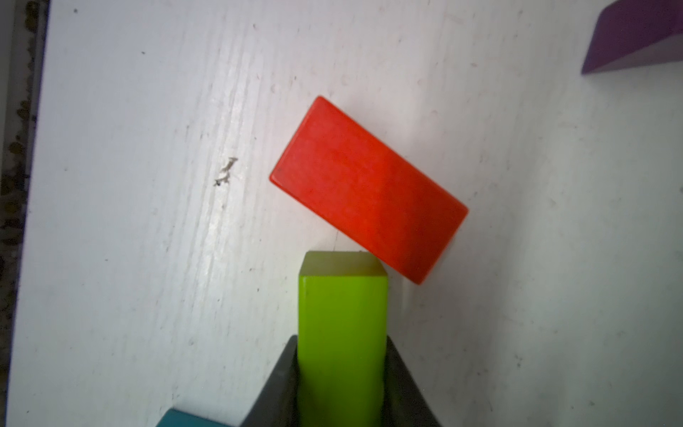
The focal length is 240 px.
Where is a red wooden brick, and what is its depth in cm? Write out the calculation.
Position in the image: (338, 169)
Endpoints: (293, 137), (446, 245)
Size in pixels = √((446 − 293)² + (245 − 137)²) = 187 px
Real size ≈ 5.9 cm
Depth = focal length × real size ÷ size in pixels = 240 × 5.9 ÷ 187 = 7.6 cm
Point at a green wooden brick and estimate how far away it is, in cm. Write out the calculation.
Position in the image: (342, 279)
Endpoints: (298, 338), (386, 340)
Size in pixels = √((386 − 298)² + (340 − 338)²) = 88 px
Real size ≈ 2.8 cm
Depth = focal length × real size ÷ size in pixels = 240 × 2.8 ÷ 88 = 7.6 cm
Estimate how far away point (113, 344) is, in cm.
10.4
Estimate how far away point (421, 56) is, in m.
0.10
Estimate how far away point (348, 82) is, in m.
0.10
